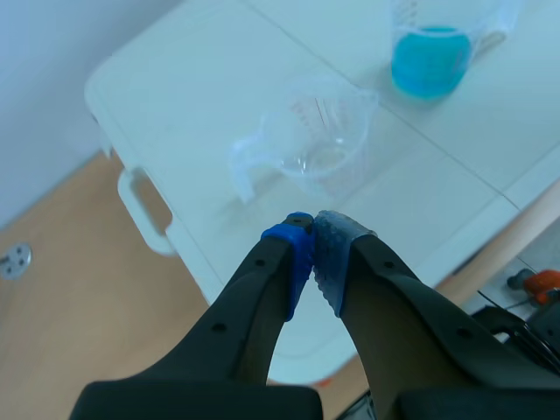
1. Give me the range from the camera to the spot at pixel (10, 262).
71.8 centimeters
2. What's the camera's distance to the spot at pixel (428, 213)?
31.8 centimeters
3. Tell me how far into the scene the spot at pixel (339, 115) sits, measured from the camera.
38.3 centimeters
